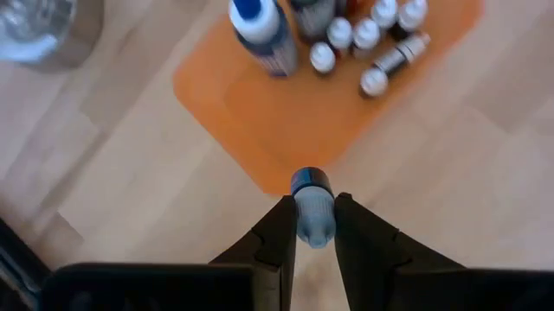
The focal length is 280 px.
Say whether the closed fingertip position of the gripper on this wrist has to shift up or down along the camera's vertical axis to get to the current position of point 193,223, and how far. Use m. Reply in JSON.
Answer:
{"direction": "down", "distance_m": 0.047}

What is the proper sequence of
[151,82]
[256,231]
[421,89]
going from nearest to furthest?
[256,231], [421,89], [151,82]

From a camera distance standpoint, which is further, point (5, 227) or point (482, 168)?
point (5, 227)

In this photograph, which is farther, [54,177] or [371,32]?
[54,177]

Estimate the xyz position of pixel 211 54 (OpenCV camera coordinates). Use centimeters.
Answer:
(-6.6, -10.2, 27.3)

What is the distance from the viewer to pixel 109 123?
0.296 m

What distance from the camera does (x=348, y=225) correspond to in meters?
0.076

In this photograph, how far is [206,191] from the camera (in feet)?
0.918

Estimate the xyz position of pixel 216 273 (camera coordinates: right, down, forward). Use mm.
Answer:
(-8, 14, 35)

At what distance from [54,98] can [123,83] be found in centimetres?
8.8

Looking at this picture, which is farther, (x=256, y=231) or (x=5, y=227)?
(x=5, y=227)

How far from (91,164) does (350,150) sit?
0.896 feet

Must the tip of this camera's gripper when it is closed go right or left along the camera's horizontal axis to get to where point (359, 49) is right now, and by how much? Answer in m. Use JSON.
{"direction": "right", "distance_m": 0.055}

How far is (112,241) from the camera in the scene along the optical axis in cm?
30.1

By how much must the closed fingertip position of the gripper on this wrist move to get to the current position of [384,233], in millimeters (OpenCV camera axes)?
(16, 0, -39)

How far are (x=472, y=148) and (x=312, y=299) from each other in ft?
0.650

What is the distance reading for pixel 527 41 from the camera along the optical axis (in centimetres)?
22.6

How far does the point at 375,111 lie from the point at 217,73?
0.503 feet

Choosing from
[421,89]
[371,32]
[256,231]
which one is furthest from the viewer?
[421,89]

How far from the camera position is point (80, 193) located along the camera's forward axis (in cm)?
30.6

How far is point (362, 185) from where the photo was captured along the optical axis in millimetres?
254

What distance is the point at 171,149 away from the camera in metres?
0.285

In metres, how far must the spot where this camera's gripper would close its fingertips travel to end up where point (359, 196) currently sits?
0.159

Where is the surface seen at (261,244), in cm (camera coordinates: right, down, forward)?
(-0.4, 2.0, 6.5)

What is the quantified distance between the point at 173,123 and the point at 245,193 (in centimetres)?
10.3

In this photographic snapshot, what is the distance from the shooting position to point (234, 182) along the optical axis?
0.275m

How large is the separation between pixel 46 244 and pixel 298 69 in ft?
1.117
